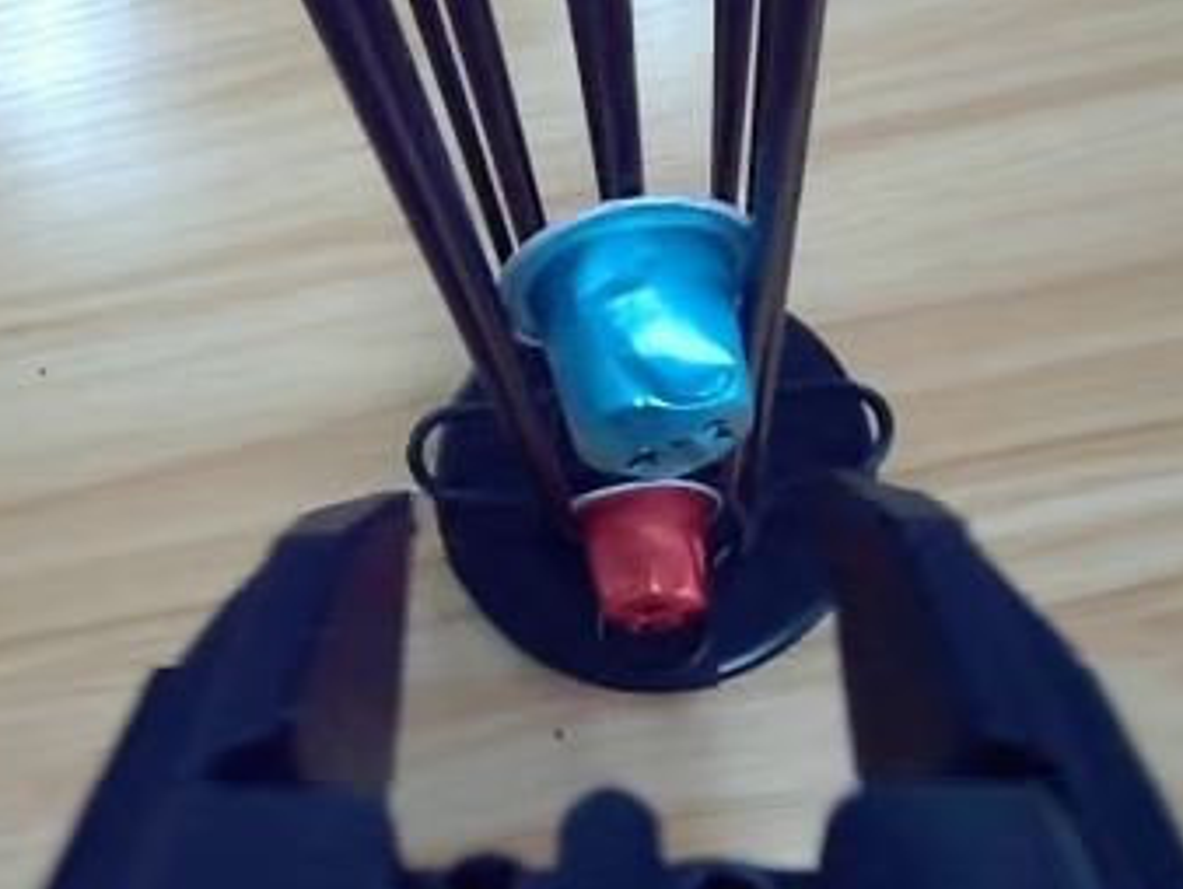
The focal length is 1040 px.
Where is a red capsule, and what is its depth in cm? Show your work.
Pixel: (642, 533)
Edges: (589, 556), (708, 556)
Span in pixels = 708 - 589 = 119 px
Physical span ~ 2.6 cm
Distance = focal length * physical span / span in pixels = 1040 * 2.6 / 119 = 22.7 cm
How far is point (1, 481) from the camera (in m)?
0.282
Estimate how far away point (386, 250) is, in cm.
29.2
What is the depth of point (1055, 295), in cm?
27.3
